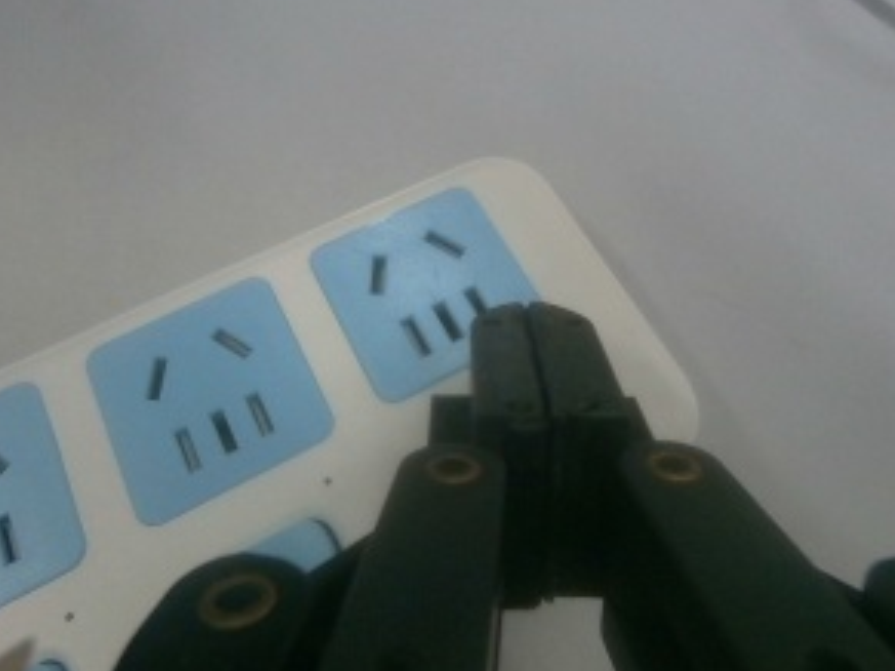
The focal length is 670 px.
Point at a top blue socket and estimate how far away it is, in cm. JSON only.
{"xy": [422, 290], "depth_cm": 12.2}
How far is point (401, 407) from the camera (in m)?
0.113
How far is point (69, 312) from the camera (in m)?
0.153
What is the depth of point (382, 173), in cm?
16.9
